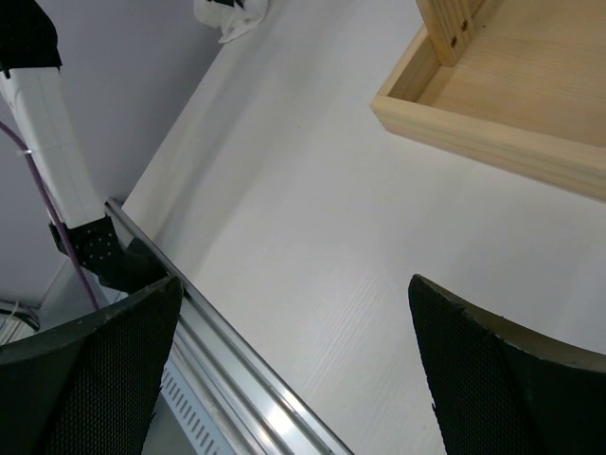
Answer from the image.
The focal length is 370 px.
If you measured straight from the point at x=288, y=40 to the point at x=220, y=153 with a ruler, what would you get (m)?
0.228 meters

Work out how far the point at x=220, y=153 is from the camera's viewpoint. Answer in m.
0.623 meters

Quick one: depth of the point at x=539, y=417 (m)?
0.070 meters

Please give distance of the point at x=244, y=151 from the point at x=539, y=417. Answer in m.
0.558 meters

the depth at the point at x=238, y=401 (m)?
0.414 meters

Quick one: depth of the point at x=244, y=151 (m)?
0.586 meters

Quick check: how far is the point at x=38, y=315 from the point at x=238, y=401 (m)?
0.612 meters

